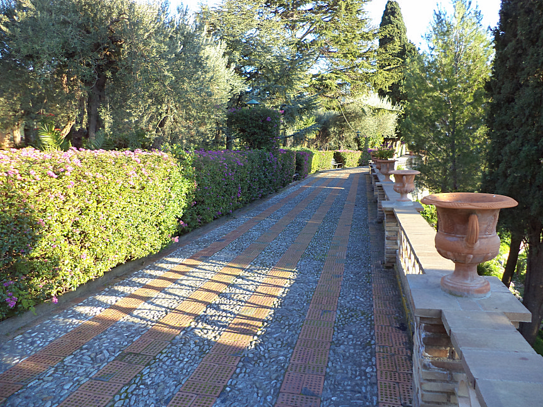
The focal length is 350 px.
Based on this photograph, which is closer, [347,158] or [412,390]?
[412,390]

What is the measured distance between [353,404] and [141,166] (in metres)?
4.17

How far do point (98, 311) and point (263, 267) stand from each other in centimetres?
226

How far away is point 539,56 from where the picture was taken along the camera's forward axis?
6.11 meters

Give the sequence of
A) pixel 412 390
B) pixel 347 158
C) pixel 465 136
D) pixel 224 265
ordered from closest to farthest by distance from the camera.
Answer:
pixel 412 390 → pixel 224 265 → pixel 465 136 → pixel 347 158

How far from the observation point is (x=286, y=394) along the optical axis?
2541 mm

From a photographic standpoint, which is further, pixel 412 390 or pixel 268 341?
pixel 268 341

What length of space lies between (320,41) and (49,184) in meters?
21.9

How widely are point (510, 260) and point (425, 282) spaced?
300 inches

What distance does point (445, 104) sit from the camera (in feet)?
40.7

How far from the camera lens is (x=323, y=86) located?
24.0m

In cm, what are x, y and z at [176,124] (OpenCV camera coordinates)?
(-297, -247, 1084)

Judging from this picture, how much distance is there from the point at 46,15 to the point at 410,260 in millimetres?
9186

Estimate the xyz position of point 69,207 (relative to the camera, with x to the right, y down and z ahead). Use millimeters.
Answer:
(-2275, 46, 3895)

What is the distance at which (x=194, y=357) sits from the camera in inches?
118

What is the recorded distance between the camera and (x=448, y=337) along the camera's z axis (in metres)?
2.06

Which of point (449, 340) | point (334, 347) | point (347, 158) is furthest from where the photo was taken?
point (347, 158)

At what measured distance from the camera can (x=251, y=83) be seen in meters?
16.4

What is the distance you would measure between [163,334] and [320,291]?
6.28ft

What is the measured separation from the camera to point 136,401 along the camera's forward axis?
2.49 m

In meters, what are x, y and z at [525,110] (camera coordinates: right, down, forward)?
(4.67, -1.71, 6.35)

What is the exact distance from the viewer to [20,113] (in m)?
9.19

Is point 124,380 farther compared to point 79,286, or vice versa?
point 79,286
